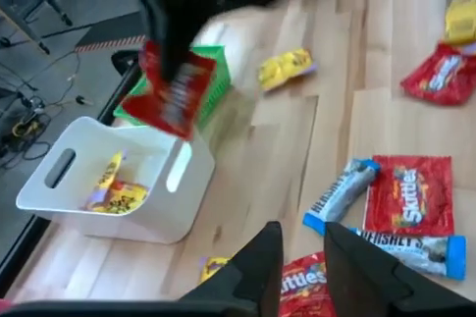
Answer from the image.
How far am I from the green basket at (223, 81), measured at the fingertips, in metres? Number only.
0.404

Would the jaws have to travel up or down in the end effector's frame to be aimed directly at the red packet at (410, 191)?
down

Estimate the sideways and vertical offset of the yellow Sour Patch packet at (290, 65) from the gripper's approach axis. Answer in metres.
right by 0.010 / up by 0.055

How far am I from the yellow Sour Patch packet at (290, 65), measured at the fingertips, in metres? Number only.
0.377

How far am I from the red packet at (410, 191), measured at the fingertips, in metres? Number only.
0.207

